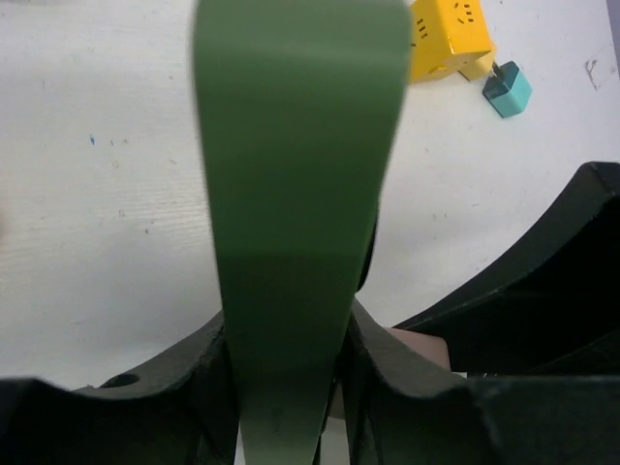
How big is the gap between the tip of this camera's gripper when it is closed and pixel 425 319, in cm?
5.3

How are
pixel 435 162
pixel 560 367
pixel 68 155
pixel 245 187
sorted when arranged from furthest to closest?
pixel 435 162 > pixel 68 155 > pixel 560 367 > pixel 245 187

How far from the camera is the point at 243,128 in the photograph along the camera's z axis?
55 mm

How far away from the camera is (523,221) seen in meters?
0.43

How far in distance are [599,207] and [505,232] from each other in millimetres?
332

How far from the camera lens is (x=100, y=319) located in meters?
0.22

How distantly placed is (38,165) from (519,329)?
25.9cm

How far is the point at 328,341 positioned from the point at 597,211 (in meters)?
0.09

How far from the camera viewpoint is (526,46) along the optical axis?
0.47 m

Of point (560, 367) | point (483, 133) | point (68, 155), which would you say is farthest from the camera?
point (483, 133)

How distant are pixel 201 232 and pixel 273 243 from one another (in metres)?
0.20

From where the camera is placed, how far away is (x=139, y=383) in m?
0.07

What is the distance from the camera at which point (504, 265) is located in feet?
0.46

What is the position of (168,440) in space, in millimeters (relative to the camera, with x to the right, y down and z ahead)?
(-23, 32, 58)

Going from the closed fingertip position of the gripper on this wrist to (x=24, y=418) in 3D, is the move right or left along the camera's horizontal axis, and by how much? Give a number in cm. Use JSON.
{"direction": "left", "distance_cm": 1.8}

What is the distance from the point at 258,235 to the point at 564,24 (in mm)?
650

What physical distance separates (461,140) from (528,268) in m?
0.30

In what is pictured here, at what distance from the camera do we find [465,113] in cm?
40.1

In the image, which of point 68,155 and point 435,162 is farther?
point 435,162

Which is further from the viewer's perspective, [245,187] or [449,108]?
[449,108]

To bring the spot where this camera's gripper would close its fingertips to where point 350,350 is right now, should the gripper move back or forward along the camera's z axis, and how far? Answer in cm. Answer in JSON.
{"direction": "back", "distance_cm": 5.1}

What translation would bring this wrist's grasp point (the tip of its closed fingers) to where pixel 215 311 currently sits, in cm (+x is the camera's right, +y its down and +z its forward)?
(-6.0, 2.7, 10.7)

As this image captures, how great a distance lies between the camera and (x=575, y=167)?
0.50 metres

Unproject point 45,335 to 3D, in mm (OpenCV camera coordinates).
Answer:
(-151, 56, 208)

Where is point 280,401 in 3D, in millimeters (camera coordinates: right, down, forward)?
(-11, 49, 112)

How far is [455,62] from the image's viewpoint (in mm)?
339

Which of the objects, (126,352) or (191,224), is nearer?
(126,352)
